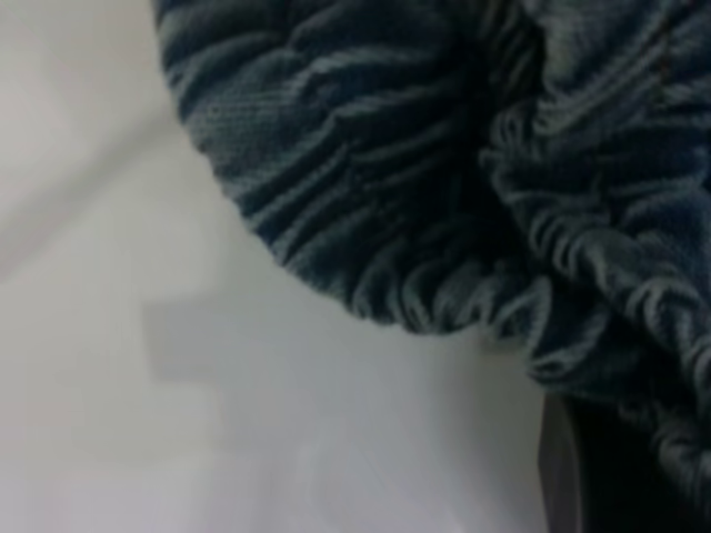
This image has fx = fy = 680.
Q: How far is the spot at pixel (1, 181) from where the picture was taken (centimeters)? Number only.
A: 22.0
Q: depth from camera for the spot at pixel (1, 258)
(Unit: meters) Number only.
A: 0.225
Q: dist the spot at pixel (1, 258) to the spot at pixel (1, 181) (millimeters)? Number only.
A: 25
